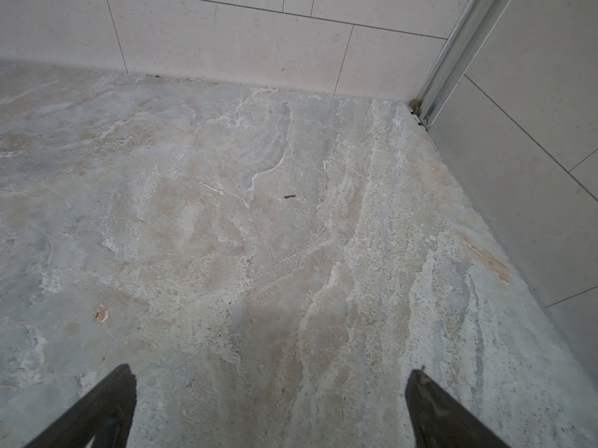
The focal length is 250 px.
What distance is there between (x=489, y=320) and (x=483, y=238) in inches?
3.27

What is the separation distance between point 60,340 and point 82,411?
10.7 cm

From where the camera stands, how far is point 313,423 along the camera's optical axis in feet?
0.45

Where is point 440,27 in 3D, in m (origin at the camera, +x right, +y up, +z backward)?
(0.190, 0.250, -0.372)

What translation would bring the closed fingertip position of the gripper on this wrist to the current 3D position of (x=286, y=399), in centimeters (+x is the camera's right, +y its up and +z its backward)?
(0.1, -4.1, -5.1)

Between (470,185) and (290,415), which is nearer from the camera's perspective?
(290,415)

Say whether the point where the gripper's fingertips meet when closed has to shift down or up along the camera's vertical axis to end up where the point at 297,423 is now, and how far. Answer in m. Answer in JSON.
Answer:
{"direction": "down", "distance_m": 0.050}

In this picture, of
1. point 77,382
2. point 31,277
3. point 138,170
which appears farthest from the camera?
point 138,170

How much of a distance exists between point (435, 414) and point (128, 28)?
1.454ft

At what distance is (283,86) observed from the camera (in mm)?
387

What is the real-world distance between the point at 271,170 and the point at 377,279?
0.14 m

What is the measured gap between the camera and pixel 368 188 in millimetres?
267

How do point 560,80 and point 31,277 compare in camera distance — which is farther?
point 560,80

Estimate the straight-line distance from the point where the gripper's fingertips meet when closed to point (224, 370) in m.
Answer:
0.07

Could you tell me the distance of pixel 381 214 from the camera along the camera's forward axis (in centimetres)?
24.7

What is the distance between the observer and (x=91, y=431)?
0.06m

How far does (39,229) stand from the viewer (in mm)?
173

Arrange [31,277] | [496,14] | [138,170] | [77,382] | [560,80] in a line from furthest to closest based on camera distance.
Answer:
[496,14], [560,80], [138,170], [31,277], [77,382]

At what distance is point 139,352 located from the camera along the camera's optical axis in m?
0.14

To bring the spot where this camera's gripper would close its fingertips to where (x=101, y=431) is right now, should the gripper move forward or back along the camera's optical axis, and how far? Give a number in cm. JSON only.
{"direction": "back", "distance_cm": 2.4}

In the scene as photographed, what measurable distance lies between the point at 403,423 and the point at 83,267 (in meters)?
0.23

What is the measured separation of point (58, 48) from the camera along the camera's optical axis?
303 mm

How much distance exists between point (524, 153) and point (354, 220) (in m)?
0.22

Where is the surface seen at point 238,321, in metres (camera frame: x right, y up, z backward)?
(-0.041, -0.061, -0.163)

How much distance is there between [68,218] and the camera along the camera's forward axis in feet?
0.60

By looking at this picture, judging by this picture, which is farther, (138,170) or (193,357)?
(138,170)

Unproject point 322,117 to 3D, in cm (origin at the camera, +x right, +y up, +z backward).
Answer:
(2.9, 12.9, -33.7)
